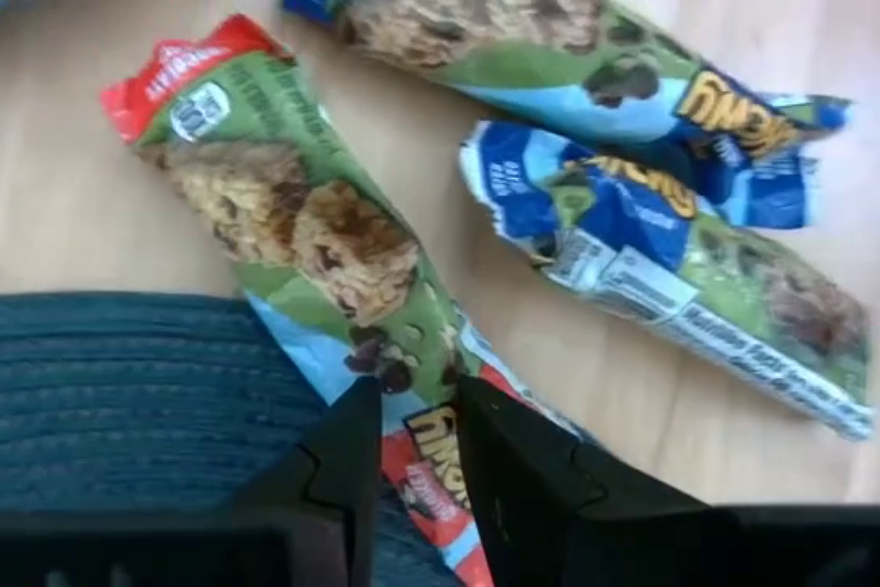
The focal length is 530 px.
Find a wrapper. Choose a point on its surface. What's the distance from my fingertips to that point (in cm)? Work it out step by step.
Where the fingertips would meet: at (414, 391), depth ~ 11.0 cm
Wrapper: at (620, 233), depth ~ 11.2 cm
Forward = object depth - fingertip depth = 11.2 - 11.0 = 0.2 cm
Right of the fingertips ~ 4.4 cm
Down from the fingertips ~ -3.3 cm
Distance = sqrt(forward**2 + right**2 + down**2) = sqrt(0.2**2 + 4.4**2 + (-3.3)**2) = 5.5 cm
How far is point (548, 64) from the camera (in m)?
0.110
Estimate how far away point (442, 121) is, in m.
0.130
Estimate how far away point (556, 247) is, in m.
0.111
